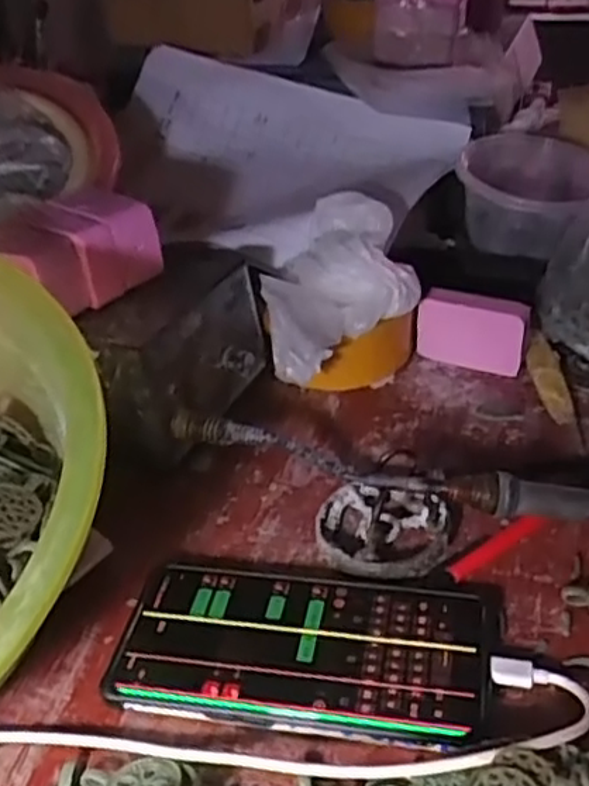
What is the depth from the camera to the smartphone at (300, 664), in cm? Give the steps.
Edge pixels: (118, 647), (492, 690)
Physical size parallel to the image plane ≈ 16.9 cm
Size in the image = √((492 - 118)² + (690 - 647)²) = 376 px
Focal length ≈ 790 px
Depth = focal length · physical size / size in the image = 790 · 16.9 / 376 = 35.5 cm
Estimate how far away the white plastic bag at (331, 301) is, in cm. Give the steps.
Edge pixels: (275, 369), (414, 271)
Physical size parallel to the image plane ≈ 10.5 cm
Size in the image = √((414 - 275)² + (369 - 271)²) = 170 px
Depth = focal length · physical size / size in the image = 790 · 10.5 / 170 = 48.8 cm
